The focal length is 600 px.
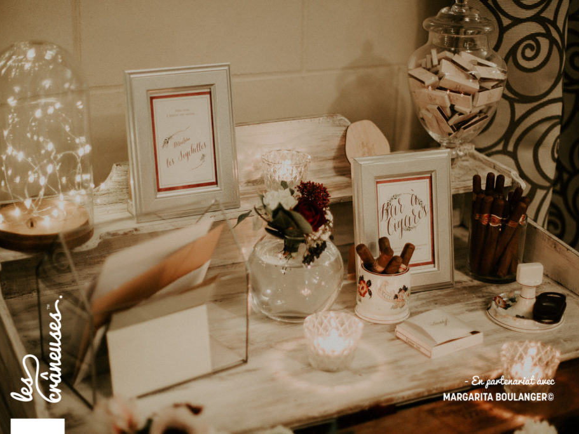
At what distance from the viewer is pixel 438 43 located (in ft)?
4.53

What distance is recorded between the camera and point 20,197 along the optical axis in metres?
1.18

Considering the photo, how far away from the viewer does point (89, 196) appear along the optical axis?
1170 mm

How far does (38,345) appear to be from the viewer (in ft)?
3.54

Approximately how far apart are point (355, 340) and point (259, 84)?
686 mm

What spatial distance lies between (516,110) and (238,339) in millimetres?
971

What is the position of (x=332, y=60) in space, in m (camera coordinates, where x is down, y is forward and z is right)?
(-0.39, 1.49, 0.11)

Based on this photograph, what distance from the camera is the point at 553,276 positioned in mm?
1386

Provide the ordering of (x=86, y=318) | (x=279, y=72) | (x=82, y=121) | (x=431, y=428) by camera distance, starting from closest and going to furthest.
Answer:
(x=86, y=318)
(x=431, y=428)
(x=82, y=121)
(x=279, y=72)

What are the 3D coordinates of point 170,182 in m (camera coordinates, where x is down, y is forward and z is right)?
(-0.07, 1.17, -0.23)

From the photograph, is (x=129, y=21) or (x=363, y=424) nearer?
(x=363, y=424)

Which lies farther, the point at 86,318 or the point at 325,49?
the point at 325,49

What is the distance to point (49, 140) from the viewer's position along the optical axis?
3.87 feet

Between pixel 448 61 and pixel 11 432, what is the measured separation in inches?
44.0

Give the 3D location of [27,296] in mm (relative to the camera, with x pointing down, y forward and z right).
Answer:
(165, 1238, -545)

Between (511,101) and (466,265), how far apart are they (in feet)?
1.53

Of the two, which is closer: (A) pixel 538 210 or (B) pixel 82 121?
(B) pixel 82 121

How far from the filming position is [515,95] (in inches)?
61.6

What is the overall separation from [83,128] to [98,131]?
77 millimetres

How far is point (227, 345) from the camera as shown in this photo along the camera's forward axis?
110 cm

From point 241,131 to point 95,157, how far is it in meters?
0.33

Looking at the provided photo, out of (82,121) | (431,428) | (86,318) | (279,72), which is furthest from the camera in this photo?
(279,72)

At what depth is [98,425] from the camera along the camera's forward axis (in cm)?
89
